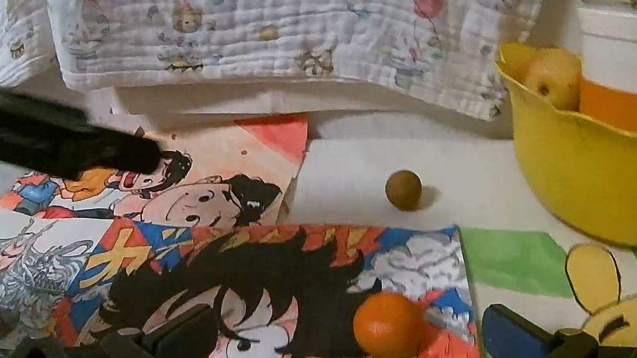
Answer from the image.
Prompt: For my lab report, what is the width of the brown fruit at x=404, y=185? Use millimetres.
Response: 26 millimetres

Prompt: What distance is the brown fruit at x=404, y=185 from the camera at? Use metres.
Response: 0.295 metres

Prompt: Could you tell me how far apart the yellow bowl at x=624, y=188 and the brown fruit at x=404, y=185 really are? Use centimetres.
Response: 15.3 centimetres

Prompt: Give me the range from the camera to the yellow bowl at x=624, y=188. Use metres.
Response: 0.203 metres

